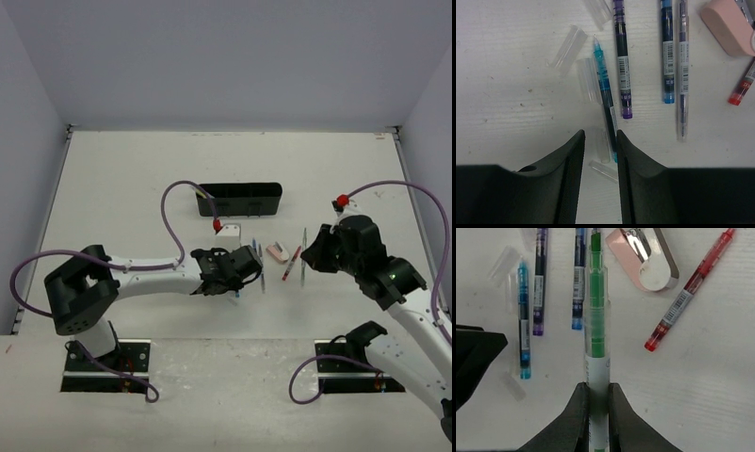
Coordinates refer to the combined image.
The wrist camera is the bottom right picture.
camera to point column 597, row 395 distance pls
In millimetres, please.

approx. 131 millimetres

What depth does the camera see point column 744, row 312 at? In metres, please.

approx. 0.271 metres

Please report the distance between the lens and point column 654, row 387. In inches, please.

approx. 12.0 inches

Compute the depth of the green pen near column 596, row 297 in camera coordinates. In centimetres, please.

approx. 12.1 centimetres

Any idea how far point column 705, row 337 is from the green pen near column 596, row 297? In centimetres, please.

approx. 18.3 centimetres

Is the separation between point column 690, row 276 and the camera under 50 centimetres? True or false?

true

